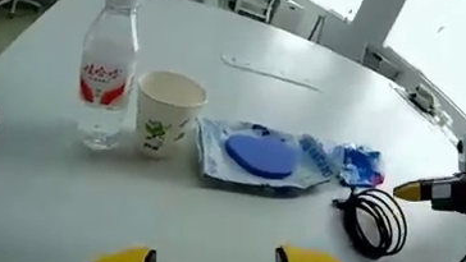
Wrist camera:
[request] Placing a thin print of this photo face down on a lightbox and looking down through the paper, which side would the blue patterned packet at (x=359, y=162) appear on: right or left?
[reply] Left.
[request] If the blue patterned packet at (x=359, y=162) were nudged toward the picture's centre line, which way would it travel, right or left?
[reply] Left.
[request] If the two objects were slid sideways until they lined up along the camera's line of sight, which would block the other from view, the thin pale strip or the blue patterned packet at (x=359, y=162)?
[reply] The blue patterned packet.
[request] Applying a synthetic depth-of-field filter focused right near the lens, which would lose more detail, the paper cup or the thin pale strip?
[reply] The thin pale strip.
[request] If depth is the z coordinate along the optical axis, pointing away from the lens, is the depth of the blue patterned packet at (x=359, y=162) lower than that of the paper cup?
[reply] No.
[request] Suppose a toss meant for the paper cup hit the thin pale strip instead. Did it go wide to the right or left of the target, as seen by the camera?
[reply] Right.
